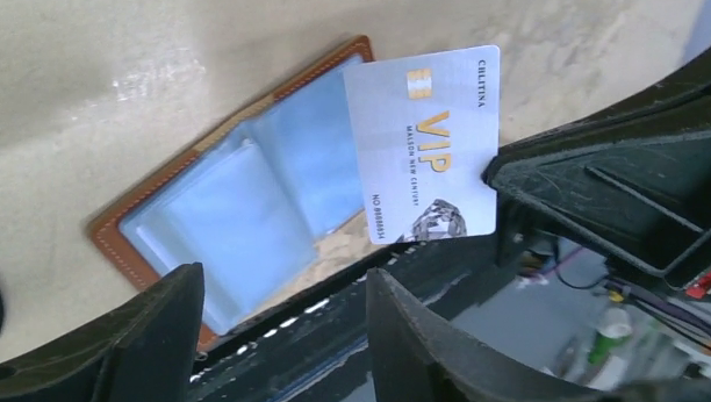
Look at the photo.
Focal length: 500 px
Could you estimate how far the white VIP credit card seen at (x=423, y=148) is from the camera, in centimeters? Around 19.5 centimeters.
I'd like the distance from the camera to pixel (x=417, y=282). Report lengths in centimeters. It's roughly 40.6 centimeters from the lens.
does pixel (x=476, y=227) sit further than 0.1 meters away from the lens Yes.
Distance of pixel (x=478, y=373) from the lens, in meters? I'd say 0.076 meters.
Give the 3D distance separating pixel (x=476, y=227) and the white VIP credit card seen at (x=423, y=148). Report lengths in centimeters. They're about 4.5 centimeters apart.
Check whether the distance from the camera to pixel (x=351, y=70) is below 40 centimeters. Yes.
